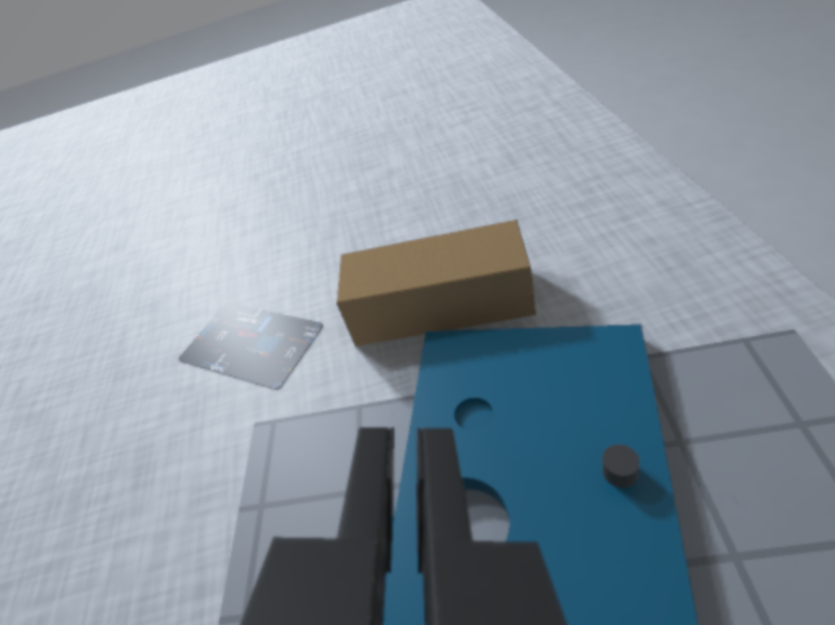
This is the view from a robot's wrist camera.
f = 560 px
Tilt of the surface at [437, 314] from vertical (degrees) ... 0 degrees
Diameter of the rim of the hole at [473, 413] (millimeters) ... 19 millimetres
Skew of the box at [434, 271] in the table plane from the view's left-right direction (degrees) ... 2 degrees
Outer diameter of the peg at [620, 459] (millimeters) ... 14 millimetres
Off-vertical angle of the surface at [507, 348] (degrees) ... 90 degrees
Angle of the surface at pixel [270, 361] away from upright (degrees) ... 90 degrees
